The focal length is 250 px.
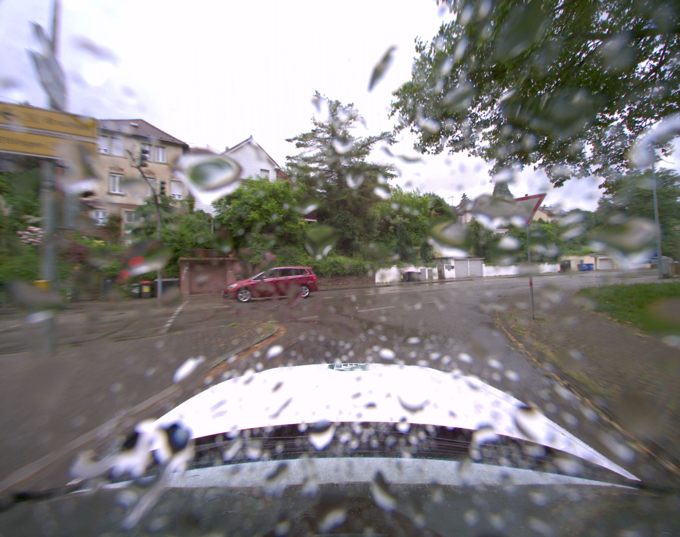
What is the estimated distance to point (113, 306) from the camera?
13.8 meters

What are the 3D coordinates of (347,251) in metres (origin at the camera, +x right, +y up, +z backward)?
(0.33, 1.77, -28.79)

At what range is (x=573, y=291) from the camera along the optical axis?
419 inches

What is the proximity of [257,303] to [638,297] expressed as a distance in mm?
12873

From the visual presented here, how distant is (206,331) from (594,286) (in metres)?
15.2

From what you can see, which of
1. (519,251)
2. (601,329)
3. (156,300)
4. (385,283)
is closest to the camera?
(601,329)

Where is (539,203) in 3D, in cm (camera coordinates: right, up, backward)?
(490, 159, -639)

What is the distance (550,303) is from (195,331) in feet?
35.8

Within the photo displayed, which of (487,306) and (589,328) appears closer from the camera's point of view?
(589,328)

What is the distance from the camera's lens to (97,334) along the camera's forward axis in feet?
20.1

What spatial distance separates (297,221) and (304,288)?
11588 mm

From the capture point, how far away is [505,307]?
8.52 metres

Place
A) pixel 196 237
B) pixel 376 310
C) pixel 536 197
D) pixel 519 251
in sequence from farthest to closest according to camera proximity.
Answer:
pixel 519 251
pixel 196 237
pixel 376 310
pixel 536 197

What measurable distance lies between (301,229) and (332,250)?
460cm

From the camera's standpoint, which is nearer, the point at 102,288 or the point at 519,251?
the point at 102,288

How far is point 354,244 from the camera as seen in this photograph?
1073 inches

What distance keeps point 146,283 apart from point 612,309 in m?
21.4

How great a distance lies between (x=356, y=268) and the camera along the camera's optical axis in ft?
75.1

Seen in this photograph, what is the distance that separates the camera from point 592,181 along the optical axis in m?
5.84

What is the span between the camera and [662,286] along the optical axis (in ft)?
29.6

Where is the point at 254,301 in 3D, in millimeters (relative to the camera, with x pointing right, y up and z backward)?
(-4089, -1562, -11524)

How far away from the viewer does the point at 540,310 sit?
749 cm
